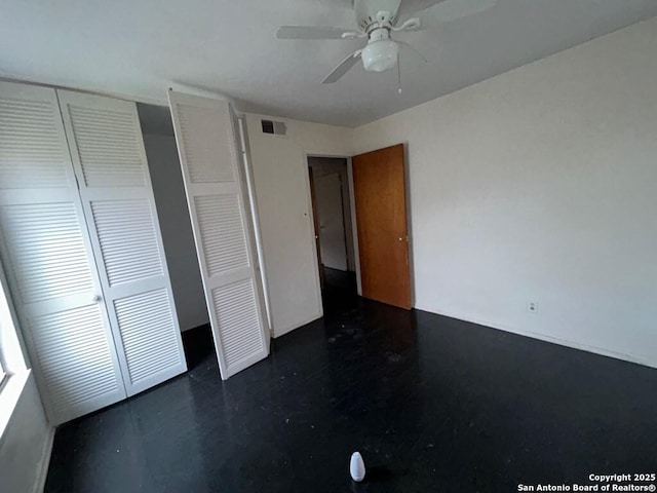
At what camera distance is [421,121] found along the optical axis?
2.97m

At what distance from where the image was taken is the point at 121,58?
1.66 metres

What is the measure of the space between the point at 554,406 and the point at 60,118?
12.1 ft

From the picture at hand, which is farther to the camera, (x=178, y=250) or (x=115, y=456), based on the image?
(x=178, y=250)

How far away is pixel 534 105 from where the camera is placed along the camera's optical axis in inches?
88.3

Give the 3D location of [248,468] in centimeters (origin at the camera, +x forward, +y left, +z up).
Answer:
(151, 43, -121)

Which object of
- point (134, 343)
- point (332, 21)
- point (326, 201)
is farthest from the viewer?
point (326, 201)

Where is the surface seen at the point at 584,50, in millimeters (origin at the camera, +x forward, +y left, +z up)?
(1974, -1827, 1395)

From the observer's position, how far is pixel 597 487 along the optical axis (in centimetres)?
127

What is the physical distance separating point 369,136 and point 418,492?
3364 millimetres

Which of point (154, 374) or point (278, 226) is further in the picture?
point (278, 226)

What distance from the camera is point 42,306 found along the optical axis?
71.6 inches

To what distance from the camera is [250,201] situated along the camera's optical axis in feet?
9.13

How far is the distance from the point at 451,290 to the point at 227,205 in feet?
8.13

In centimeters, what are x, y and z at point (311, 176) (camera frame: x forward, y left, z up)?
(443, 27, 112)

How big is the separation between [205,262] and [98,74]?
1.42 m

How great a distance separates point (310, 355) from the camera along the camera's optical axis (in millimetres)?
2570

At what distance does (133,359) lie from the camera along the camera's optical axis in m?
2.16

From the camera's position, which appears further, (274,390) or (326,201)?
(326,201)

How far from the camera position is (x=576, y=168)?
213 cm

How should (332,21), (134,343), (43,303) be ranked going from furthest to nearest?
(134,343), (43,303), (332,21)

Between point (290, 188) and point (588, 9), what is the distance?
8.23 feet

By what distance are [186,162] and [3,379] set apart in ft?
5.67
